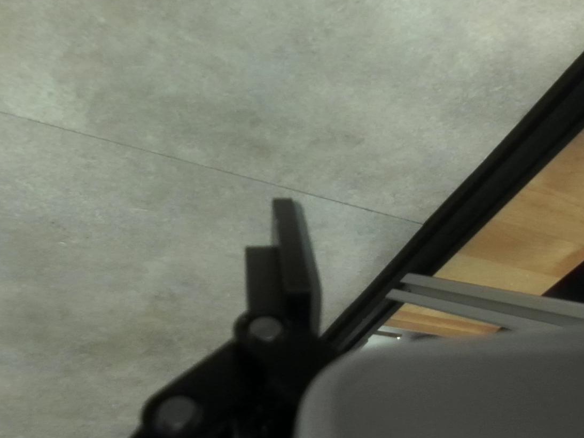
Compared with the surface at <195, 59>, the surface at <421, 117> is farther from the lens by 49 millimeters.
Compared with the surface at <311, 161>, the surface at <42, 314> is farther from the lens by 61 millimeters.
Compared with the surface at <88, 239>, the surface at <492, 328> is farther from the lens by 137 millimeters.
